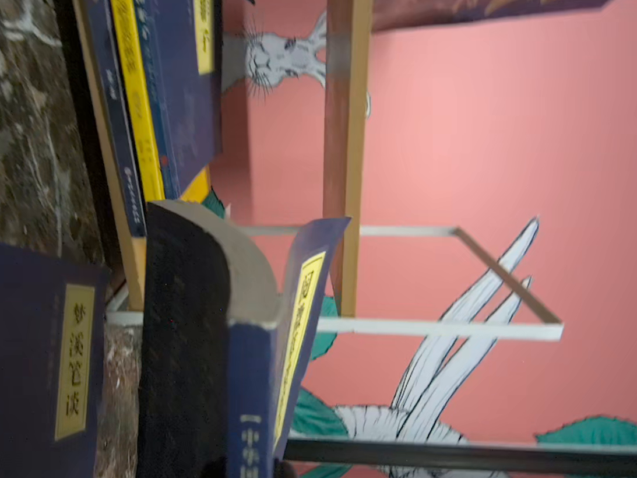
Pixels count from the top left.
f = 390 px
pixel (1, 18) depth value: 19.2 cm
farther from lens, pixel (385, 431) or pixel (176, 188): Pixel (385, 431)
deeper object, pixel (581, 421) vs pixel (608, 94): Pixel (581, 421)
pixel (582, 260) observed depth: 72.8 cm
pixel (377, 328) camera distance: 31.8 cm
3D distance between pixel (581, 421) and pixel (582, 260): 30.5 cm
